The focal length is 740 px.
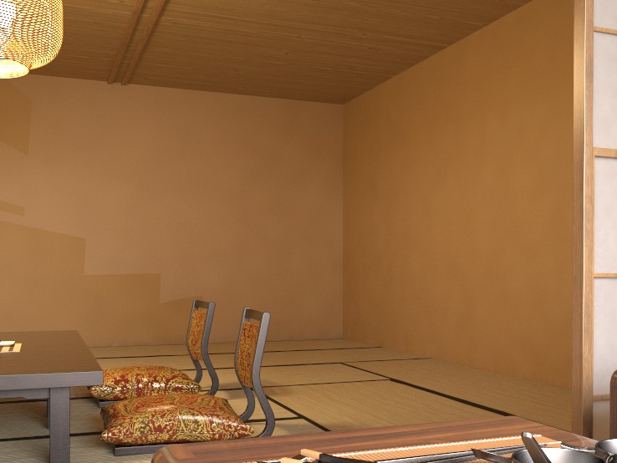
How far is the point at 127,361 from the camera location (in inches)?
232

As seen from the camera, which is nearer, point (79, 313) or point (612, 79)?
point (612, 79)

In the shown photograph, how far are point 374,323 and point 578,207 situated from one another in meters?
5.46

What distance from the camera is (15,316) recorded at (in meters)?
6.82

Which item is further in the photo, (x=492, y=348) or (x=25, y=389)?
(x=492, y=348)

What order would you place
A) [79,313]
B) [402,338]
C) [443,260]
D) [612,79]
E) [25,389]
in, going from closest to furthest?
[25,389]
[612,79]
[443,260]
[402,338]
[79,313]

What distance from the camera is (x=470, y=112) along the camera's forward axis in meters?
5.58

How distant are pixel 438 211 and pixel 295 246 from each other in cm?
214

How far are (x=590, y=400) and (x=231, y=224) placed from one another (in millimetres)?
6015

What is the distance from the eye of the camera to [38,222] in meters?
6.93

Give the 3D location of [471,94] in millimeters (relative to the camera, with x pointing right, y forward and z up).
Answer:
(1225, 5569, 1022)

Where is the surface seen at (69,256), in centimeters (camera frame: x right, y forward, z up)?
(-221, 700, -23)

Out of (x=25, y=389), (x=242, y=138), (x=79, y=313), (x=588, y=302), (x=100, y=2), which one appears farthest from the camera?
(x=242, y=138)

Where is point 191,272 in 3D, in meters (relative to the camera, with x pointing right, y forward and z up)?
(-1.15, 7.37, -0.40)

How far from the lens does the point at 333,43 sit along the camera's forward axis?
589cm

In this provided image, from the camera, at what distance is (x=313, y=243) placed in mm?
7811

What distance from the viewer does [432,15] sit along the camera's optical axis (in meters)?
5.23

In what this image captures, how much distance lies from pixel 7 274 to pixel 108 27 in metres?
2.55

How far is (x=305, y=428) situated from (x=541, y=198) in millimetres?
2347

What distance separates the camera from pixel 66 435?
2691 mm

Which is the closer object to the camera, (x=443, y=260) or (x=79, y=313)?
(x=443, y=260)

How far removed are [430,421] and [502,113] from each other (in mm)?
2572

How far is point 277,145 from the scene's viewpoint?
773cm
